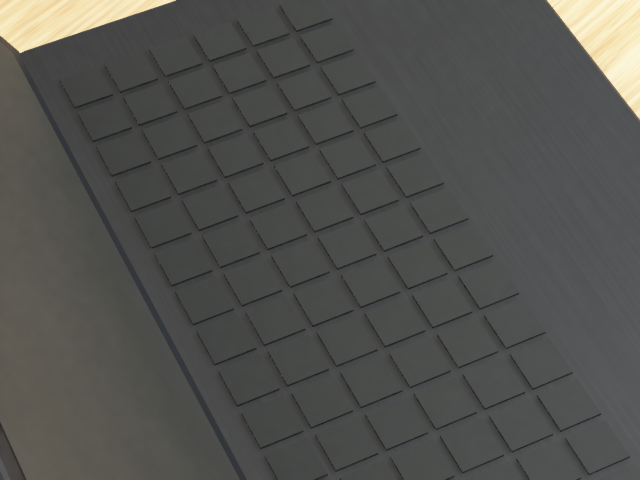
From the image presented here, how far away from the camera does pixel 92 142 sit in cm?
74.4

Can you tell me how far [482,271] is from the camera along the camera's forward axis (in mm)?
706

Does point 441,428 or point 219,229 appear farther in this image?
point 219,229

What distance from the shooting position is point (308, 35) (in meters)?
0.78

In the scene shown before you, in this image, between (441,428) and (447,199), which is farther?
(447,199)

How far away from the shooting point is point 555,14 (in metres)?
0.79

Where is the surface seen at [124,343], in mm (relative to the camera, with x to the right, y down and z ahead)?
(-63, 33, 627)

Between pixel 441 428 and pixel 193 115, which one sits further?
pixel 193 115

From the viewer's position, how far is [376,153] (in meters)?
0.74

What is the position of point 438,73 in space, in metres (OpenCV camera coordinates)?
(0.047, -0.065, 0.767)

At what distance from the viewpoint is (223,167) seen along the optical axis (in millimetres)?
735

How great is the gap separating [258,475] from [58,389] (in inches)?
5.30

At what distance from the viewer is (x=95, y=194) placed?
0.73 metres

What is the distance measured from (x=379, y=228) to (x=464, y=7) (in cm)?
12.1

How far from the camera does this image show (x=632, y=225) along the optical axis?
2.365 ft

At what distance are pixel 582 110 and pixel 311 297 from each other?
0.14 m

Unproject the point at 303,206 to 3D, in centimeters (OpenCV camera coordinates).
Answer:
(-0.6, -1.2, 72.4)

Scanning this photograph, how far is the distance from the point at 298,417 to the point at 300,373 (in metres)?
0.02

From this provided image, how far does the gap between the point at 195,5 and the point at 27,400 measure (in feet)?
1.03

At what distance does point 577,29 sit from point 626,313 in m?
0.15

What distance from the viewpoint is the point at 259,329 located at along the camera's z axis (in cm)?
69.0
